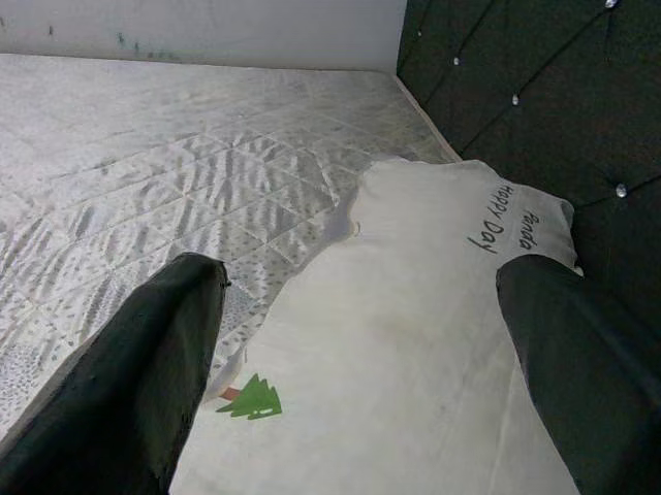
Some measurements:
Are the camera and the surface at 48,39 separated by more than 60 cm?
yes
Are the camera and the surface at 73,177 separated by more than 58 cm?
yes
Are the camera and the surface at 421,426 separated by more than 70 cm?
no
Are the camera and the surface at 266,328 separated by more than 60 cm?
no
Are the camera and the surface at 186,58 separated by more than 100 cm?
yes
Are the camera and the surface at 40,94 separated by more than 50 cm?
yes
